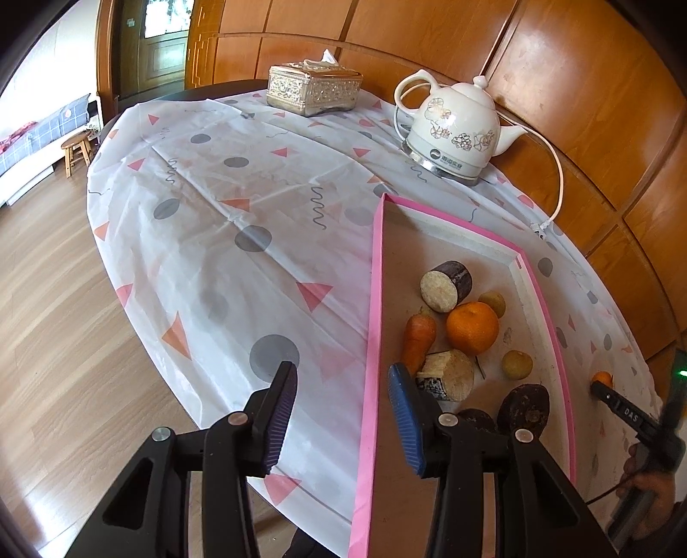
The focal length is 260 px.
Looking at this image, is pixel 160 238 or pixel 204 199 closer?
pixel 160 238

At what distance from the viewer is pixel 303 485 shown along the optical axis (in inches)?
5.20

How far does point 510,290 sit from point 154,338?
1.126ft

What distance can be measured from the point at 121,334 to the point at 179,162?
0.212 m

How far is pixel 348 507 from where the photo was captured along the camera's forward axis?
12.6 cm

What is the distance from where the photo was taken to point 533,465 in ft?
0.153

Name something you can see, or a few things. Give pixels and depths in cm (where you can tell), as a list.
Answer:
- silver tissue box [314,88]: 36.1 cm
- white floral electric kettle [455,129]: 31.3 cm
- wooden stool [77,140]
- tray [372,309]: 17.1 cm
- carrot [419,337]: 16.6 cm

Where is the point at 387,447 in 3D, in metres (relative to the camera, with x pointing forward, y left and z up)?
(0.137, -0.027, -0.088)

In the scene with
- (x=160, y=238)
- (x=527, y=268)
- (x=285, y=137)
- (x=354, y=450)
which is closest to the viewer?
(x=354, y=450)

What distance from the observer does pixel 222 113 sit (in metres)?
0.353

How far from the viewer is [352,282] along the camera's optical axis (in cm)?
20.3

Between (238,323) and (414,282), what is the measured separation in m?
0.141

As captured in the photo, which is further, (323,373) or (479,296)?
(479,296)

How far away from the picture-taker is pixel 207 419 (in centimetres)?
14.8

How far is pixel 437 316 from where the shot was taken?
0.201 m

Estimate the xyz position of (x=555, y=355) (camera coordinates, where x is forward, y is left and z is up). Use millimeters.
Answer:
(184, -202, -53)

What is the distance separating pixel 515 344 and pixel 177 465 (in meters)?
0.265

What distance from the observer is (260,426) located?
0.229 feet
